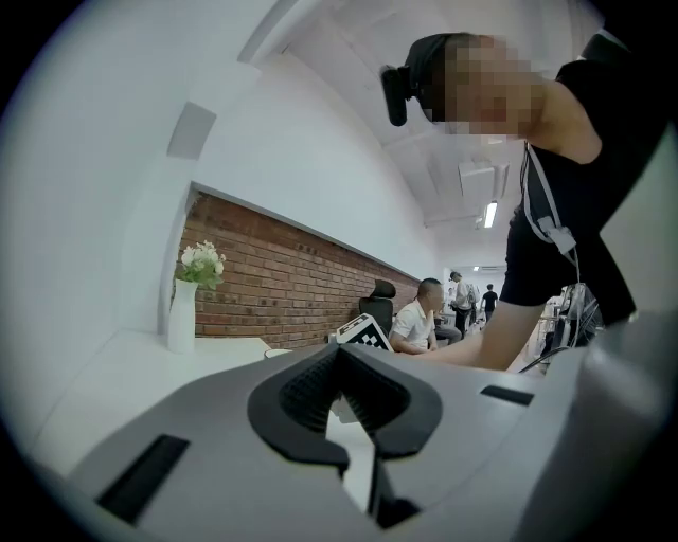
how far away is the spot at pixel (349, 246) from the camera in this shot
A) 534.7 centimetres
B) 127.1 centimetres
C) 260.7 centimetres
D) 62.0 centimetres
B)
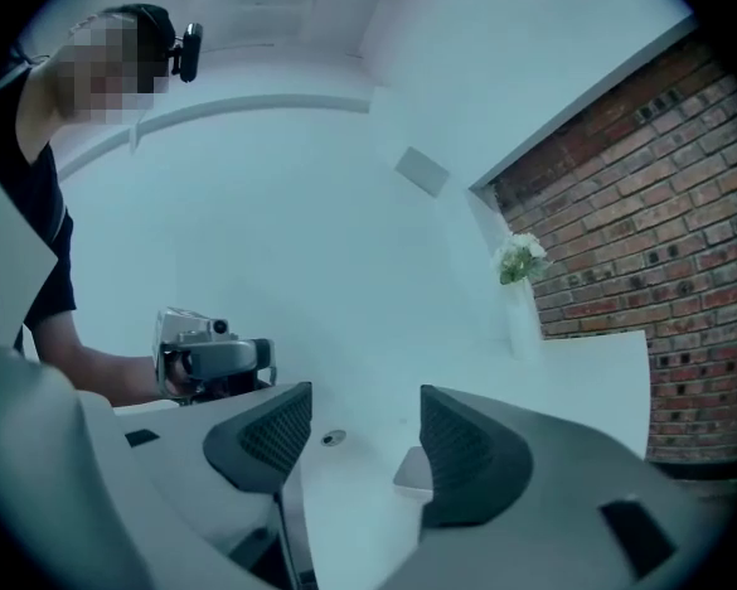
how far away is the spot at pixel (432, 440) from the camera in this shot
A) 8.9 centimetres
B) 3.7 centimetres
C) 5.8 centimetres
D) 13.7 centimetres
A)
